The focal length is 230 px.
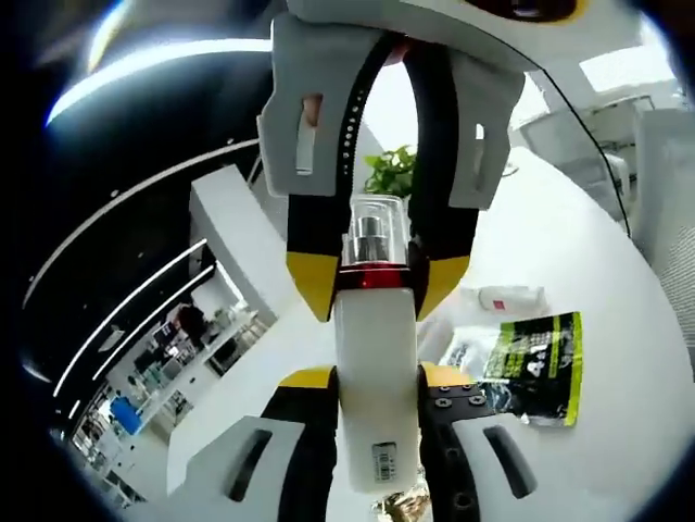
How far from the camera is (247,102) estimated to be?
1867mm

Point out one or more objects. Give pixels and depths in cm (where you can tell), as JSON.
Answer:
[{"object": "white counter", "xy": [608, 359]}, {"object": "flat green-and-black pouch", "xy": [529, 367], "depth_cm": 16.0}, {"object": "white bottle", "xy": [375, 381], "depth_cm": 9.7}, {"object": "green plant", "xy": [393, 172], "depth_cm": 90.2}, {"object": "red label", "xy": [502, 296], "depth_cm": 23.8}]

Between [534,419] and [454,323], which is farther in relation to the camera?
[454,323]

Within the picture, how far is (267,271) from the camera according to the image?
2.55m

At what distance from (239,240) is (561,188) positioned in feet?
9.22

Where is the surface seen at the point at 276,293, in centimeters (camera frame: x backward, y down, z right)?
(-257.5, 29.6, -112.8)

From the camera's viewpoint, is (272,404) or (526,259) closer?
(272,404)

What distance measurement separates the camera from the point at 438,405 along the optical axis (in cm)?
6.9

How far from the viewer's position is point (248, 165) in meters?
2.86

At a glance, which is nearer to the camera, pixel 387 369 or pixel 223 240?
pixel 387 369

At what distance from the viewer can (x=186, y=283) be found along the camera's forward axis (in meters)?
4.01

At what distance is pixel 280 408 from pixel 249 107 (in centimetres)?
307.1

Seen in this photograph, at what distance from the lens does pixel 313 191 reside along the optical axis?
0.07 metres

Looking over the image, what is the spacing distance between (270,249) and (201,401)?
2242 mm

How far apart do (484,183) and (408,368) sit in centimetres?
8.7

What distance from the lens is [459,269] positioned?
0.10 metres

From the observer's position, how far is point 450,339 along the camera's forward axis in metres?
0.27

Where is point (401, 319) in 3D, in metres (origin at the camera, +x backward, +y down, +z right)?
(-0.099, 0.022, 0.013)
